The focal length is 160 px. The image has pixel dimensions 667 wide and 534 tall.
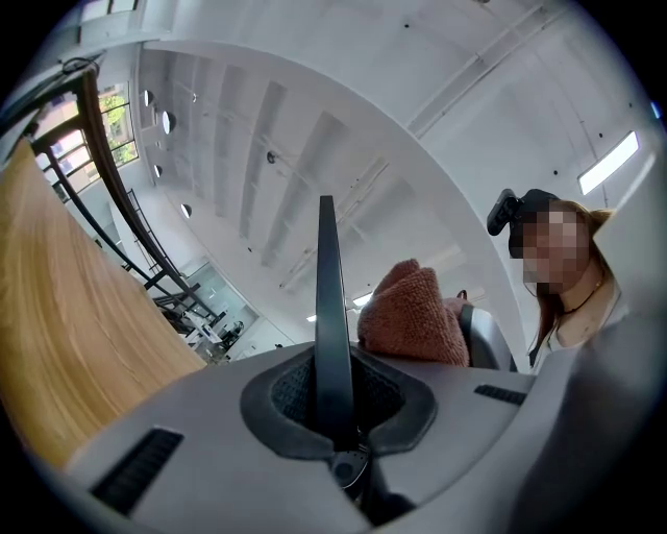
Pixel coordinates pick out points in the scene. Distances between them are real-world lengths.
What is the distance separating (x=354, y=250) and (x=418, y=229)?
1.327 metres

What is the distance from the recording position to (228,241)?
18.637 feet

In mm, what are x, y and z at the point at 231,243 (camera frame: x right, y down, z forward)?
(-4029, -857, 5722)

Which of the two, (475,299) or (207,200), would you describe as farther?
(207,200)

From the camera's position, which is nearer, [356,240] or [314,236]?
[356,240]

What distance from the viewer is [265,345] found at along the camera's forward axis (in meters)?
5.297

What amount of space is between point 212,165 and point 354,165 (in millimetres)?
4920

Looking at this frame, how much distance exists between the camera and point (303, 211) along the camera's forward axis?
345.8 centimetres

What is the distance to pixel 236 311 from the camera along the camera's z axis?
5.679m

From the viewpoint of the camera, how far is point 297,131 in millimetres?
2429

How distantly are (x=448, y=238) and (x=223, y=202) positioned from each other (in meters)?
6.984

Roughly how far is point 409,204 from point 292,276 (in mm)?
4025

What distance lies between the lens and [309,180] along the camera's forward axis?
2832mm

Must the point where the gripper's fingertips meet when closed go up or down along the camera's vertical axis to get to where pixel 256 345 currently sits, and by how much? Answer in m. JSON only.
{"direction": "down", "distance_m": 2.946}

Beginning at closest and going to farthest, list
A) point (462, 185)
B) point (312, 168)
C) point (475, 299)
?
point (462, 185) < point (475, 299) < point (312, 168)

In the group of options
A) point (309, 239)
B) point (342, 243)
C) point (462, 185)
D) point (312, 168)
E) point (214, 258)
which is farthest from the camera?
point (214, 258)

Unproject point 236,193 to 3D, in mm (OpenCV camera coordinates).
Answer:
(-3137, -2334, 4455)

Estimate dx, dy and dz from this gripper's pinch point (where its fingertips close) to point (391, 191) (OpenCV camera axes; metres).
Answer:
(0.875, -1.153, 2.053)

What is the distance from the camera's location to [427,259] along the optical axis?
8.057ft

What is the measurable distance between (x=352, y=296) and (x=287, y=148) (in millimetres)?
3845

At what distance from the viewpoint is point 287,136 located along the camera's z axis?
2577 mm

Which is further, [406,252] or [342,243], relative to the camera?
[342,243]

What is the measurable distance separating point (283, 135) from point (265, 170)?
108.1 cm

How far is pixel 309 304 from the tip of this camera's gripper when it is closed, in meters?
6.146

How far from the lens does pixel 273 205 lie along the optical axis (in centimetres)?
398.1

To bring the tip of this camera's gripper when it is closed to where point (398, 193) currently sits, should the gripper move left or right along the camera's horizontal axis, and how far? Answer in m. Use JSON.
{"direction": "right", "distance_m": 0.976}

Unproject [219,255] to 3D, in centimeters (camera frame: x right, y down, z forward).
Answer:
(-438.5, -38.2, 539.9)
